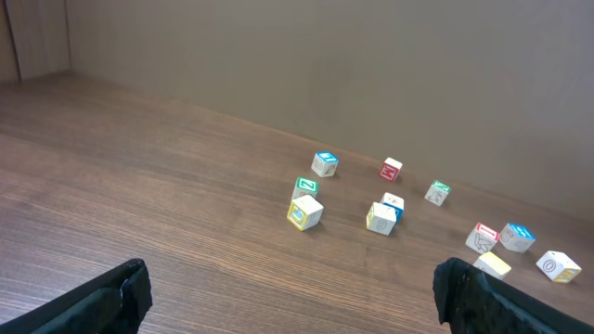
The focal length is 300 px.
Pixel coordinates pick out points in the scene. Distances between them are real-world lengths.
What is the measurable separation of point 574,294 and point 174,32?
2.512ft

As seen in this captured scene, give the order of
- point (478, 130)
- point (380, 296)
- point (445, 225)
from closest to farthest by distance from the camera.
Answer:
point (380, 296)
point (445, 225)
point (478, 130)

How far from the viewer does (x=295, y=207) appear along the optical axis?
37.7 centimetres

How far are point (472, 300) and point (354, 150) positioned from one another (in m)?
0.56

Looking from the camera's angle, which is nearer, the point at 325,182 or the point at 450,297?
the point at 450,297

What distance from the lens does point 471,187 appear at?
2.062 feet

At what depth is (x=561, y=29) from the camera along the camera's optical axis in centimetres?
48.7

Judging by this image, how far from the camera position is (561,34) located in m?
0.49

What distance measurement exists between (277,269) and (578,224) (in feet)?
2.18

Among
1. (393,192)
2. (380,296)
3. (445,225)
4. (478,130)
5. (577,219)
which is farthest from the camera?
(577,219)

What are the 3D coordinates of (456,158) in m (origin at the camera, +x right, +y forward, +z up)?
(0.322, 0.611, 0.020)

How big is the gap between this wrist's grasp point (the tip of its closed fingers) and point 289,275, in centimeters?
23.1

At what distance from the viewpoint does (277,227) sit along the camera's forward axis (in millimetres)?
370

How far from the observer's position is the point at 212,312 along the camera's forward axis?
10.09 inches

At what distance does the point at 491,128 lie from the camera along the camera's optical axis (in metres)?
0.57

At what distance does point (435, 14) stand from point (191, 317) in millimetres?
558

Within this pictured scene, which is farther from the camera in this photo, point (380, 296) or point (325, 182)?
point (325, 182)

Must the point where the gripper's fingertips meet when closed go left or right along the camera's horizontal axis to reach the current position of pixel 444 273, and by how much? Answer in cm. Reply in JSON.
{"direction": "right", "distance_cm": 4.8}

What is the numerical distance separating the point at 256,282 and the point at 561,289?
16.70 inches

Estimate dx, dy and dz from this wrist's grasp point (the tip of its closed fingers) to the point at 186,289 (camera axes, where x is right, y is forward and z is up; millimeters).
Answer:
(-99, 173, -75)

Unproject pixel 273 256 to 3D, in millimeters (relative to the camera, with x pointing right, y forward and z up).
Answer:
(-27, 329, -97)

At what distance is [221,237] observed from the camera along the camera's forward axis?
33.3 centimetres

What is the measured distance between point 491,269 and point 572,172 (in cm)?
40.1

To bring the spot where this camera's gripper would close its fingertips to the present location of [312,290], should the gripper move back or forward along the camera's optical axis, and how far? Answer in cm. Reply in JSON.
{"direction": "forward", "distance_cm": 20.8}

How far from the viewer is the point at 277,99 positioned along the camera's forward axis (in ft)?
1.98

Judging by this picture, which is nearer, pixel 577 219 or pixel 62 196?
pixel 62 196

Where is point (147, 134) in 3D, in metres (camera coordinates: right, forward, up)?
(-0.242, 0.481, 0.054)
